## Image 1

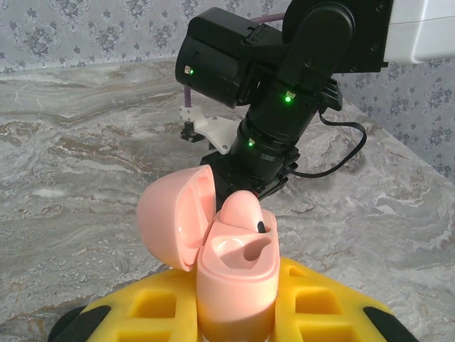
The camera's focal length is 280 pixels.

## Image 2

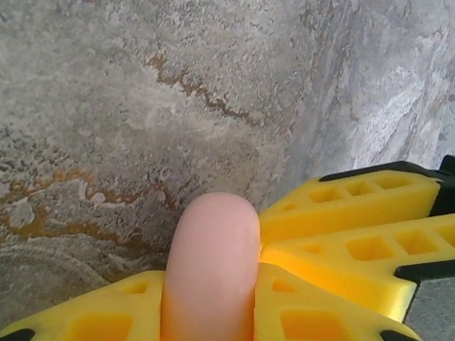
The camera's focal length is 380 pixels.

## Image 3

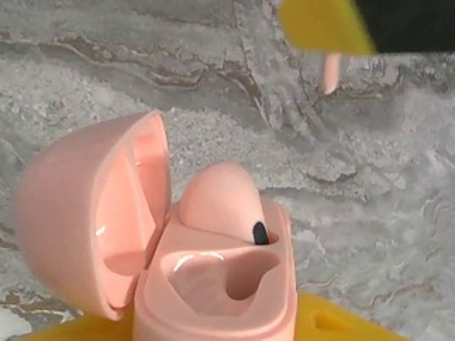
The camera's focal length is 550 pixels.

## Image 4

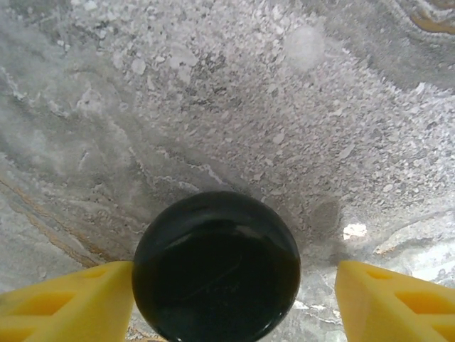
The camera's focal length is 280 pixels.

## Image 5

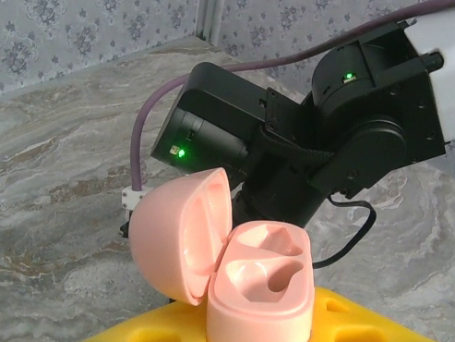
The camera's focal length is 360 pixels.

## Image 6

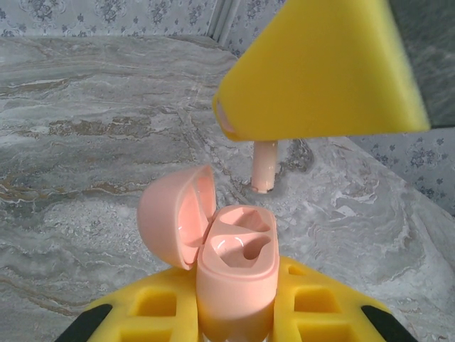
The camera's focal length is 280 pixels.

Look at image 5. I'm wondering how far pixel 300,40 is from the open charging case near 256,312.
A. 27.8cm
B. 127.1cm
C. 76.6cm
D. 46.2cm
C
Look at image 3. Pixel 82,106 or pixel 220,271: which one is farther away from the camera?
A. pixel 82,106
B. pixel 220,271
A
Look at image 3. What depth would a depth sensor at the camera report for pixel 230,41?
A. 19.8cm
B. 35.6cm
B
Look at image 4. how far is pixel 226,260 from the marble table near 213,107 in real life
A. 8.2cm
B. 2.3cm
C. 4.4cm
C
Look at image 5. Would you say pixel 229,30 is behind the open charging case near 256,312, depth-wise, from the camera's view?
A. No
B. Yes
B
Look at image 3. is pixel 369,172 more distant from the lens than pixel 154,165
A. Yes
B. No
A
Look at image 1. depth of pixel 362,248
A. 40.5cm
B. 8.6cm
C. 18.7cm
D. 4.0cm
A
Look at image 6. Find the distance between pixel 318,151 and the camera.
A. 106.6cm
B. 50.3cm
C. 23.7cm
B
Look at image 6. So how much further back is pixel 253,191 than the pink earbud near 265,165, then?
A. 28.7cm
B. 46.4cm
A
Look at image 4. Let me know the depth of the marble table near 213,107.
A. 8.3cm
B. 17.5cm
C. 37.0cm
A
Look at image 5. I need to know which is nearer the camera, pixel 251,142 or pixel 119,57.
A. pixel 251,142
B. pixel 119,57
A
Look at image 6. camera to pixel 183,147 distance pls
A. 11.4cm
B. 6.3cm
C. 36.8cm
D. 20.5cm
C
